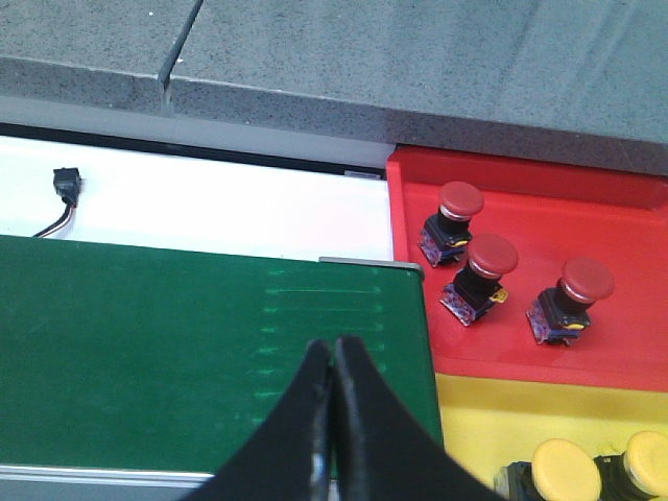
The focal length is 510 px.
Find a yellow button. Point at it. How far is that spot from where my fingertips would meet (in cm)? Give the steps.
Where the fingertips would meet: pixel (344, 379), depth ≈ 11.7 cm
Yellow button: pixel (567, 475), depth ≈ 28.3 cm
Forward = object depth − fingertip depth = 28.3 − 11.7 = 16.6 cm
Right of the fingertips ≈ 12.6 cm
Down from the fingertips ≈ 9.7 cm
Distance = √(forward² + right² + down²) = √(16.6² + 12.6² + 9.7²) = 23.0 cm
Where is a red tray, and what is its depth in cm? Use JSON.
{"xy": [559, 213], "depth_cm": 53.8}
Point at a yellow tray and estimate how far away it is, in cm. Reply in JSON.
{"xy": [495, 420], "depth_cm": 37.9}
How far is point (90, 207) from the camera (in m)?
0.469
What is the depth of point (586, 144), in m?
0.488
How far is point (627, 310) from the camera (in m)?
0.463
